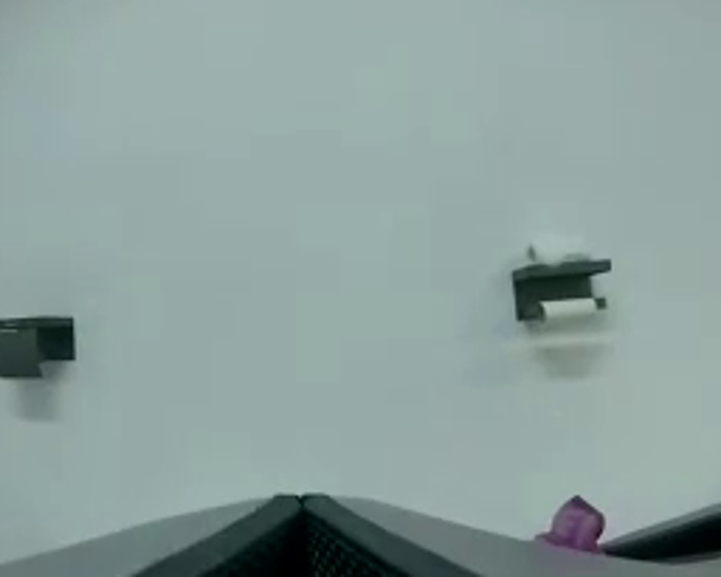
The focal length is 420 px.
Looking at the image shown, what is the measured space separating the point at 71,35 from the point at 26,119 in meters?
0.280

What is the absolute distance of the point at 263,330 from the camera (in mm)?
847

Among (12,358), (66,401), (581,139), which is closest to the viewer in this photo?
(12,358)

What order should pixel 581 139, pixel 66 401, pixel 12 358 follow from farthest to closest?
pixel 581 139 > pixel 66 401 > pixel 12 358

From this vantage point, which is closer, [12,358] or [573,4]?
[12,358]

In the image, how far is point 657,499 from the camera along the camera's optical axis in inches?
32.52

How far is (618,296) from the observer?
87.2 centimetres

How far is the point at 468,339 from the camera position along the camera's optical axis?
0.855 metres

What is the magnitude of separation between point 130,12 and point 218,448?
3.776ft

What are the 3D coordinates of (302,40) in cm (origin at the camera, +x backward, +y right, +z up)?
(-92.2, -12.4, 59.3)

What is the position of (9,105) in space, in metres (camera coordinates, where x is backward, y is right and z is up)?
(-0.895, -0.967, 0.529)

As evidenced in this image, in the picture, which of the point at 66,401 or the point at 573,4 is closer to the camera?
the point at 66,401

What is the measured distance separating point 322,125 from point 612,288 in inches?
28.38

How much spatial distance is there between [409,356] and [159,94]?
2.767ft

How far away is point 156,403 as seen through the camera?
32.52 inches

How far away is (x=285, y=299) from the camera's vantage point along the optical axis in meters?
0.856

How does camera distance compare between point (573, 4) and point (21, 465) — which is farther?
point (573, 4)

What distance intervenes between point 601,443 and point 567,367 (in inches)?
7.30

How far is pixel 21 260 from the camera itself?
85.1 cm

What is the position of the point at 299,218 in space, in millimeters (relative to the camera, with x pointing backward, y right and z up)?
(-874, -125, 148)

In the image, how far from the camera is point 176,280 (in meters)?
0.855

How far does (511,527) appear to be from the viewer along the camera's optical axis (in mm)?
813

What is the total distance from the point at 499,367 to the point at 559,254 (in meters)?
0.254
